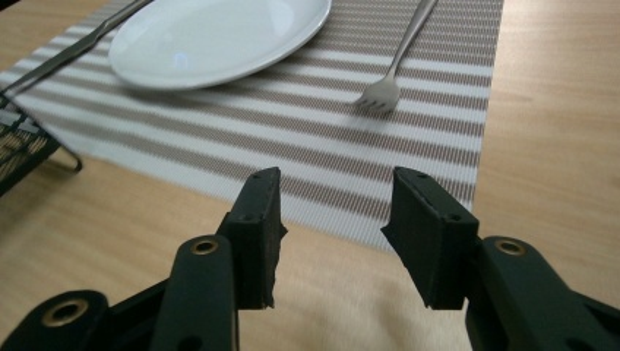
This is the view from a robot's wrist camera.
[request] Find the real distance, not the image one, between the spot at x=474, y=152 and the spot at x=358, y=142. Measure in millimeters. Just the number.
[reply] 63
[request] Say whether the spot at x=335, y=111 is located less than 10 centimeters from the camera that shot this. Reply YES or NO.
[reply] NO.
